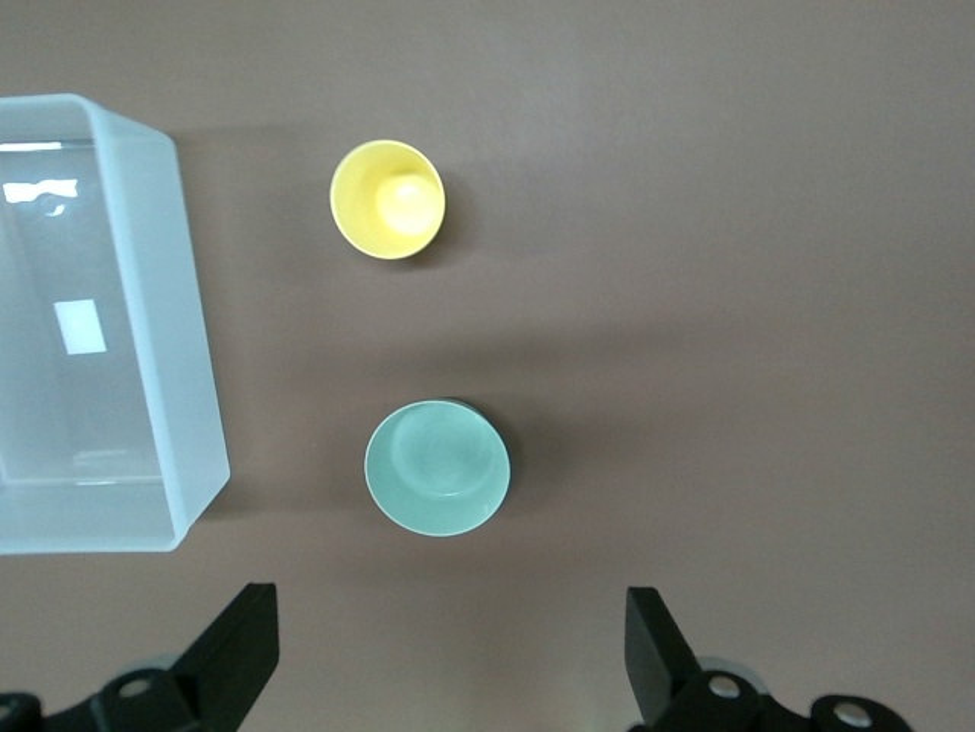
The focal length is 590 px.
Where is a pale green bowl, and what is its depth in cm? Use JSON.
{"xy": [437, 465], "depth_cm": 53.3}
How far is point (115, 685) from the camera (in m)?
0.10
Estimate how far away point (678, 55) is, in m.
0.44
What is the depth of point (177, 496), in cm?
44.4
